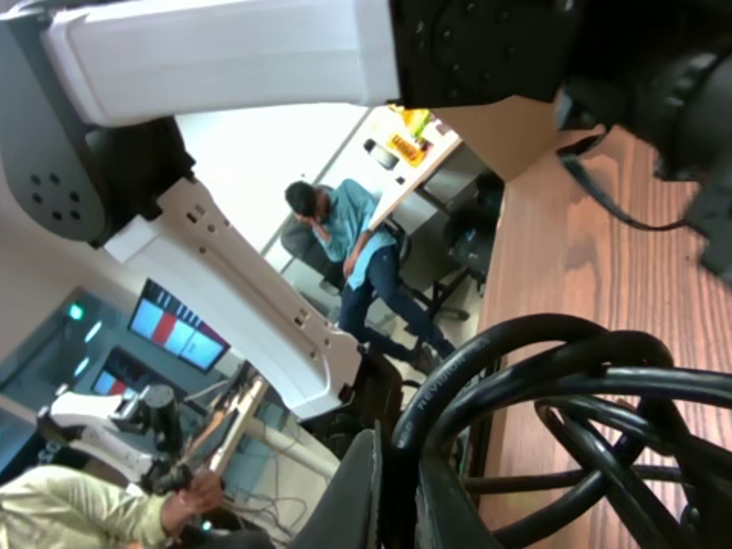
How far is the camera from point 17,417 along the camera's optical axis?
3.323 meters

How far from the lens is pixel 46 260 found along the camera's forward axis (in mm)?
3664

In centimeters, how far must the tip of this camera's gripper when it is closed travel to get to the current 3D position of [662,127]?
15.9

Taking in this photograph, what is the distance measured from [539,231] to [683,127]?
47.6 cm

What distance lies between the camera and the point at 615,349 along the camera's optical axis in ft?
0.289

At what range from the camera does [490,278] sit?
2.209 ft

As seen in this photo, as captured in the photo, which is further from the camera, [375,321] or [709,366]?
[375,321]

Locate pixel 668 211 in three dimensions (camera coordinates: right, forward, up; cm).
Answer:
(27.4, 42.7, 5.7)

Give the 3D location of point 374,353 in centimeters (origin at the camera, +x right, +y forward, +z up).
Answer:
(0.8, 43.8, -6.9)

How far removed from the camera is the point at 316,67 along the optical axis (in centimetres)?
22.6

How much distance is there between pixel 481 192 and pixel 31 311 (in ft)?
10.366

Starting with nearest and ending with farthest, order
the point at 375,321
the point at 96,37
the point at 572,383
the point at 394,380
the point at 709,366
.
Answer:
the point at 572,383 < the point at 96,37 < the point at 709,366 < the point at 394,380 < the point at 375,321

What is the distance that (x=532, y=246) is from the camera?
0.618 meters

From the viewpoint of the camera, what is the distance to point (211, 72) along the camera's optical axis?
0.245 m

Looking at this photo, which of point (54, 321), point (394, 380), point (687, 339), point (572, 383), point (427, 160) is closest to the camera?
point (572, 383)

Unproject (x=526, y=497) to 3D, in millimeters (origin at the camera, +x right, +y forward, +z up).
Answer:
(126, 378, -175)

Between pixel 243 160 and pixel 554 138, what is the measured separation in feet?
7.731

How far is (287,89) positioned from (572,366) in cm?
19.7

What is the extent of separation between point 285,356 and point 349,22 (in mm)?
232

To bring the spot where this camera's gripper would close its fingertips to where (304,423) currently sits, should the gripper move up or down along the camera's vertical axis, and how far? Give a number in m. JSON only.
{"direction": "down", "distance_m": 0.081}

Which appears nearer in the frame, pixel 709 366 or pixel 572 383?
pixel 572 383

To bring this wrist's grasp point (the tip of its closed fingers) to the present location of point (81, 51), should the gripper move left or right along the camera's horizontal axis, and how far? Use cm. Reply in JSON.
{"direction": "left", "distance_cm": 14.9}

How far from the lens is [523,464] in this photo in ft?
1.322

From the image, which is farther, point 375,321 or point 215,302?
point 375,321

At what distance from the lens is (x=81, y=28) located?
24.9 centimetres

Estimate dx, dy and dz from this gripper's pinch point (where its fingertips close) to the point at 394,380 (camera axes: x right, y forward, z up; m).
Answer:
(0.020, 0.353, -0.061)

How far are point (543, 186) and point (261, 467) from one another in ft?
7.510
